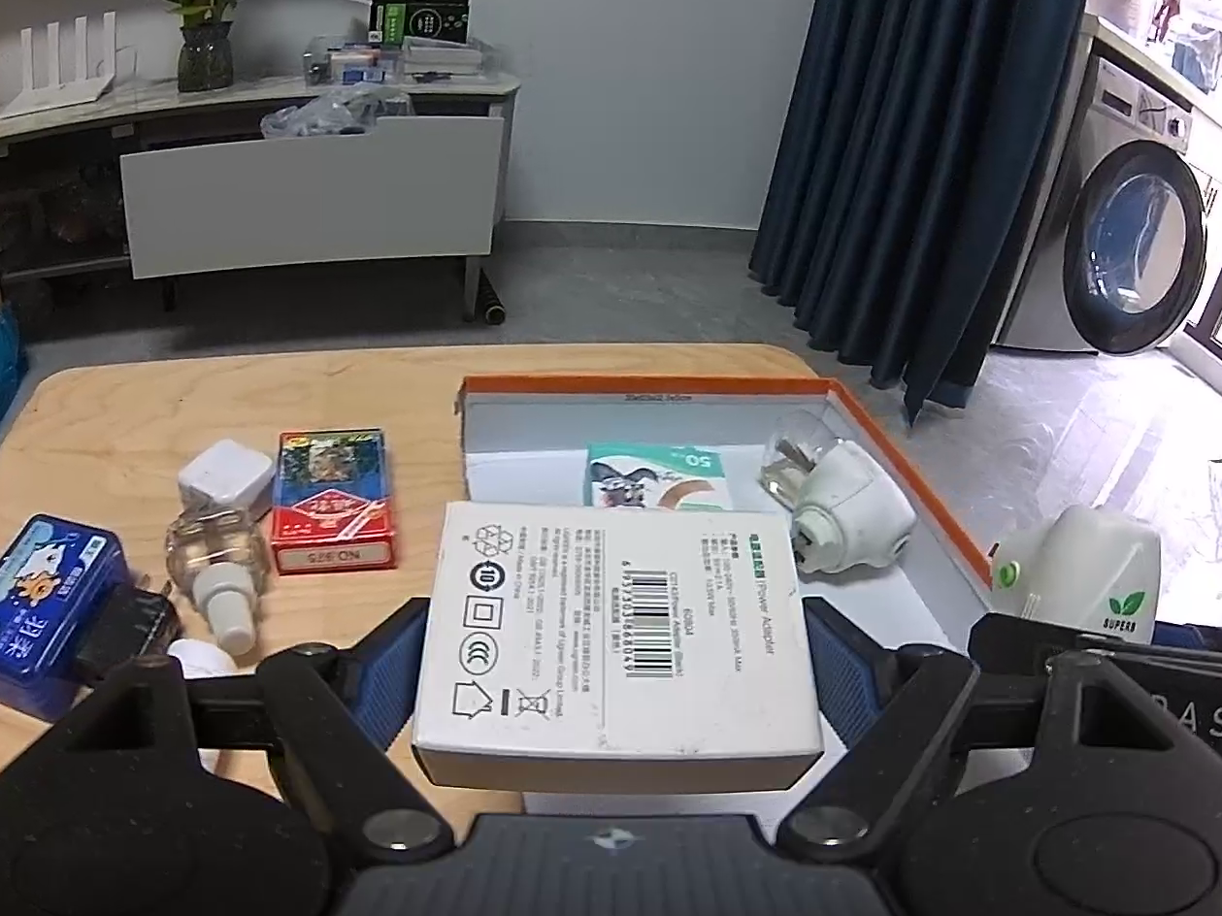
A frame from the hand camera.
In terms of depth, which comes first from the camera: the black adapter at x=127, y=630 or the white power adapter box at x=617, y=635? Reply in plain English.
The white power adapter box is closest.
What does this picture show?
A gripper holds a white box over a wooden table with small packages, bottles and an open tray, in a room with a curtain and a cabinet.
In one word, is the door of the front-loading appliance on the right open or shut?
Open
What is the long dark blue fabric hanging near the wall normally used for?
It is a curtain, used to block light or give privacy.
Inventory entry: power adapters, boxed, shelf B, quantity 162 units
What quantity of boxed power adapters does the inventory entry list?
162 units
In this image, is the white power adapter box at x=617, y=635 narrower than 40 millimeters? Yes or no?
No
